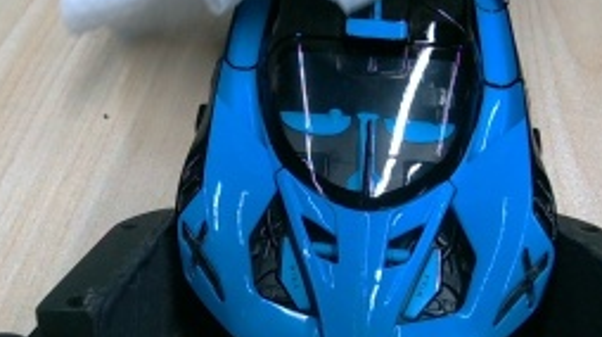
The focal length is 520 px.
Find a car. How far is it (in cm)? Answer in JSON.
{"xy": [366, 214], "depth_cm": 8.1}
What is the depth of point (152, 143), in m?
0.126
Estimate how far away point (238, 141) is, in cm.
8.7
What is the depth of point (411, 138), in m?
0.087
